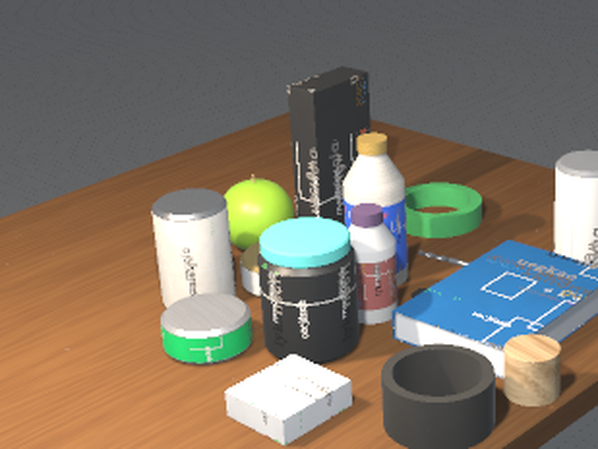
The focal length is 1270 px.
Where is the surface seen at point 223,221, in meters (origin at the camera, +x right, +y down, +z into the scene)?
(-0.074, -0.003, 1.245)

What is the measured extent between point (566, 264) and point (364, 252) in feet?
0.690

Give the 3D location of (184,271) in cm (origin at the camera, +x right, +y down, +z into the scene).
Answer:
(-11.1, 4.6, 124.5)

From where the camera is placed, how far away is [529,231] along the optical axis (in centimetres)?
140.0

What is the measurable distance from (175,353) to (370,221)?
220mm

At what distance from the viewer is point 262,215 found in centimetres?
135.3

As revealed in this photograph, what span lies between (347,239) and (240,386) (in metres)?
0.165

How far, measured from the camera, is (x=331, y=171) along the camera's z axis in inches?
53.58

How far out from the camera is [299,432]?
1057 mm

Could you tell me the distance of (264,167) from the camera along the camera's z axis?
5.339 ft

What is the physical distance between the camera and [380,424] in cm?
106.8

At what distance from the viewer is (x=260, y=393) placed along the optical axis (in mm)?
1077

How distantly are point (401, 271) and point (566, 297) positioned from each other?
183 mm

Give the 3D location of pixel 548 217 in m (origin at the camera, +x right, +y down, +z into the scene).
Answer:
(0.282, -0.008, 1.430)

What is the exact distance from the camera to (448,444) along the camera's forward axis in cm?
102.1

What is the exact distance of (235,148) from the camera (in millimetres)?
1699

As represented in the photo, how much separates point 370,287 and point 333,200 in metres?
0.186

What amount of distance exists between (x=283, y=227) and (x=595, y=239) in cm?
31.8
